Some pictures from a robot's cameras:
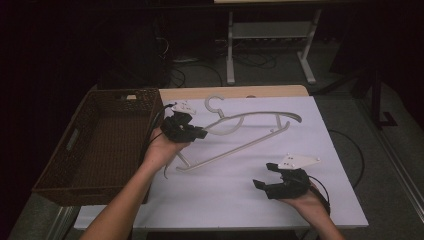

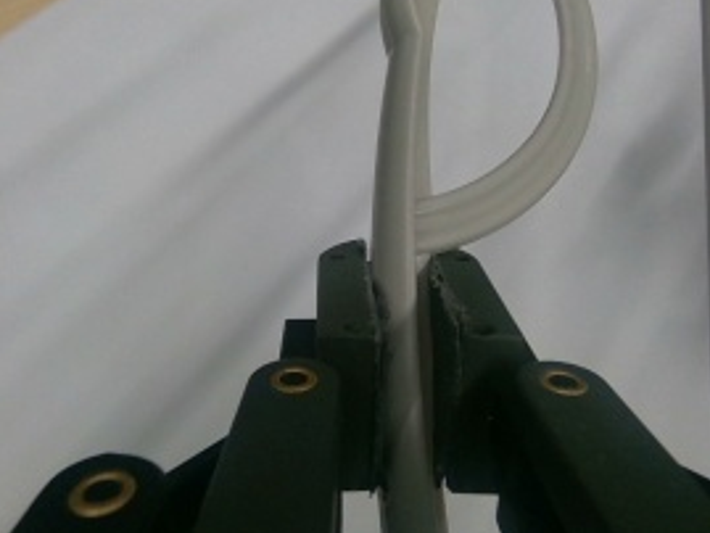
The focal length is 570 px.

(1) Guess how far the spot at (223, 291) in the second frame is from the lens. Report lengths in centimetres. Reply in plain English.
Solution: I'd say 26.0 centimetres.
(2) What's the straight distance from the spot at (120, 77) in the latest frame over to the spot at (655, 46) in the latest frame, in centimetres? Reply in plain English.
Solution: approx 32.2 centimetres
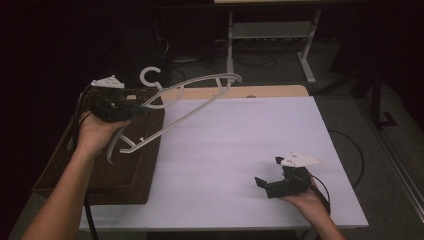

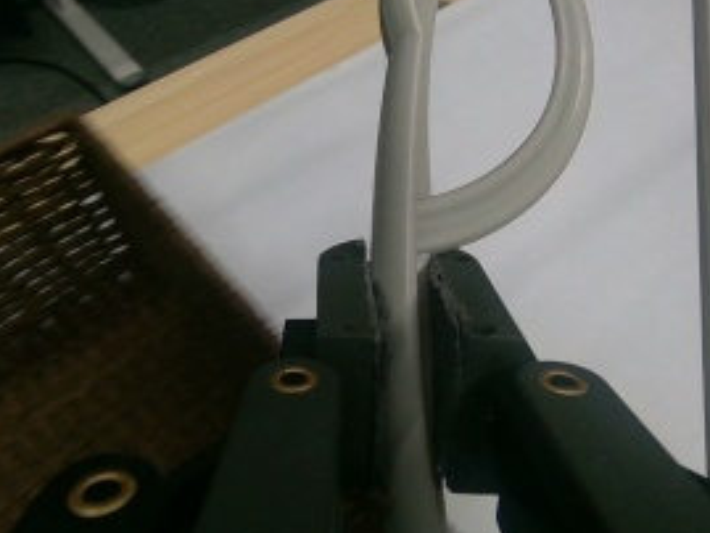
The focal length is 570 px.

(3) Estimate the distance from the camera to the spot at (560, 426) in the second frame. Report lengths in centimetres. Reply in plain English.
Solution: About 6.1 centimetres from the camera.
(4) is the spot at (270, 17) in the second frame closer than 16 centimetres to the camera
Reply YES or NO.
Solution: NO.
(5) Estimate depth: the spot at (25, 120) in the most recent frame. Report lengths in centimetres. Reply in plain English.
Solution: About 141.2 centimetres.
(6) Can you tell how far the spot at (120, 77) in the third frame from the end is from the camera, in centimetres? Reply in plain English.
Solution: 31.7 centimetres, roughly.
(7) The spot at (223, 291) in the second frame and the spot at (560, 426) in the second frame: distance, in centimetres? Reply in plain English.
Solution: Close to 21.6 centimetres.
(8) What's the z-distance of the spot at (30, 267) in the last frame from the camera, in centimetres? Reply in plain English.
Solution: 29.9 centimetres, roughly.
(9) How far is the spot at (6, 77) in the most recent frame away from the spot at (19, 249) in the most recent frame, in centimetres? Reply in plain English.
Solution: 150.2 centimetres
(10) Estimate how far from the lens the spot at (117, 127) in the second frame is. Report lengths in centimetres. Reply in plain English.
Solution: Looks like 30.0 centimetres.
